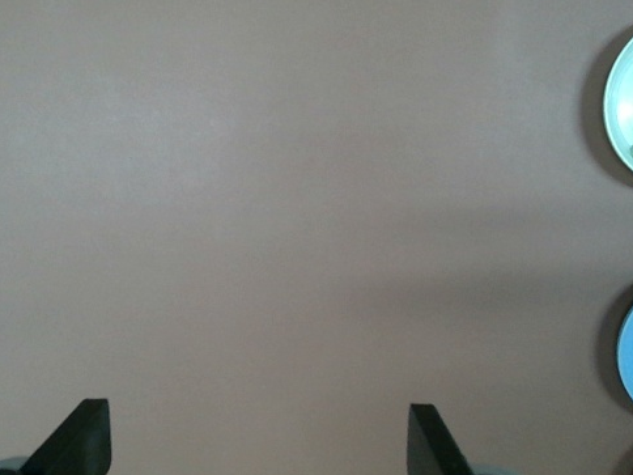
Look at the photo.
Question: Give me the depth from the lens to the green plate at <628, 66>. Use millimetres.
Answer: Roughly 587mm.

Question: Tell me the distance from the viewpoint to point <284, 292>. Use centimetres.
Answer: Roughly 61.5cm.

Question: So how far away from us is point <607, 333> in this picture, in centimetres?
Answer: Roughly 63.4cm.

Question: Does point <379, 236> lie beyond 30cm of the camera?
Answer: Yes.

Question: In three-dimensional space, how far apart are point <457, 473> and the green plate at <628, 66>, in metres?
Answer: Roughly 0.622m.

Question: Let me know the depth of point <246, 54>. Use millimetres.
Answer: Roughly 580mm.

